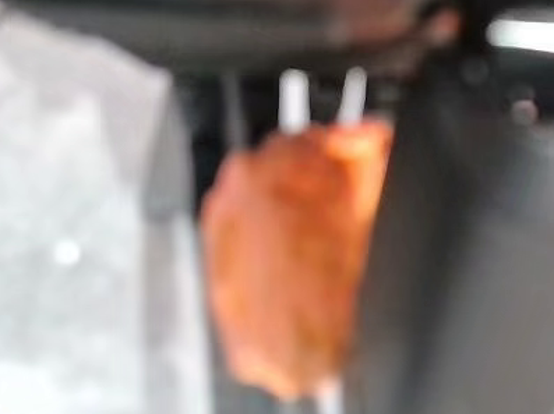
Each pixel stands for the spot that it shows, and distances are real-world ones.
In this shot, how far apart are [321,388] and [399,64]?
0.08 m

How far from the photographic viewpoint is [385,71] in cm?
7.9

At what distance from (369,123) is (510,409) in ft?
0.26

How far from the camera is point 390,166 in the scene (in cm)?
6.2

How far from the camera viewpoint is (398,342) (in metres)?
0.06

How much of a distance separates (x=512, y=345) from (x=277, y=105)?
100mm

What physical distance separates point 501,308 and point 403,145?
25 mm

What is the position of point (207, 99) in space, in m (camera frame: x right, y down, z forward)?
(-0.021, -0.033, 0.129)

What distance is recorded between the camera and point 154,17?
55 millimetres

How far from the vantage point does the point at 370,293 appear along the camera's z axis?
0.225ft

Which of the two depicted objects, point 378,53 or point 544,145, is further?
point 378,53

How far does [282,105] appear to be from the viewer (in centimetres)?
13.9

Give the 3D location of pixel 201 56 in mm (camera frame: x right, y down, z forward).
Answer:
(-12, -25, 70)

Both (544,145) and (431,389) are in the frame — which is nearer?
(544,145)

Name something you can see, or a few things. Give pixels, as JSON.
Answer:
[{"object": "orange fruit", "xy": [288, 258]}]

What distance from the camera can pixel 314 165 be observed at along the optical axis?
4.32 inches

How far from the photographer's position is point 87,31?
62 mm

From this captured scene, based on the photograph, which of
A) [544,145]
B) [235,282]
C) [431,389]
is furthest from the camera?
[235,282]
